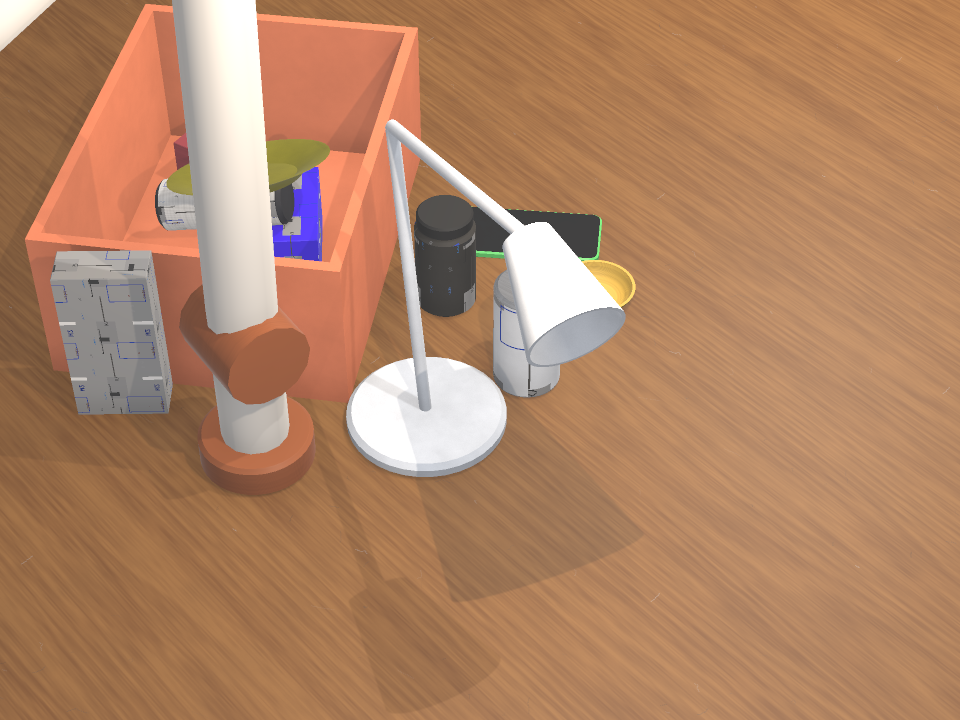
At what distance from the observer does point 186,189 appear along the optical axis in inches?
72.75

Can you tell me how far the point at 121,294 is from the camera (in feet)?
5.645

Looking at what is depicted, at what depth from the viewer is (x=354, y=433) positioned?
178.8 cm

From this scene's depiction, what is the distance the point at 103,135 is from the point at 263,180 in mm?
425

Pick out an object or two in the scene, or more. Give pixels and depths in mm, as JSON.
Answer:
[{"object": "box", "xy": [112, 331], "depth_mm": 1752}]

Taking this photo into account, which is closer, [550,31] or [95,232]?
[95,232]

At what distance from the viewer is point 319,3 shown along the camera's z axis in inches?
92.39

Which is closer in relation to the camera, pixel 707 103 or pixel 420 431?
pixel 420 431

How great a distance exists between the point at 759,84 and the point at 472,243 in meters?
0.527

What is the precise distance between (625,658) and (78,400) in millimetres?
590

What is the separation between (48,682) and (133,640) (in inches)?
3.14

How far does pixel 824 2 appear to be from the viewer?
2347 millimetres

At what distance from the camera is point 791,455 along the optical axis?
5.867 ft

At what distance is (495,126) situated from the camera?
7.096 feet

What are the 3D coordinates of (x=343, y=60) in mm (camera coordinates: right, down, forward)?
(-148, -324, 2037)

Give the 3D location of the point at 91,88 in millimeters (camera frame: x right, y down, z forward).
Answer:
(-458, -320, 2217)

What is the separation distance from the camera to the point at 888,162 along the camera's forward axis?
6.934ft

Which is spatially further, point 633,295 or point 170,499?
point 633,295
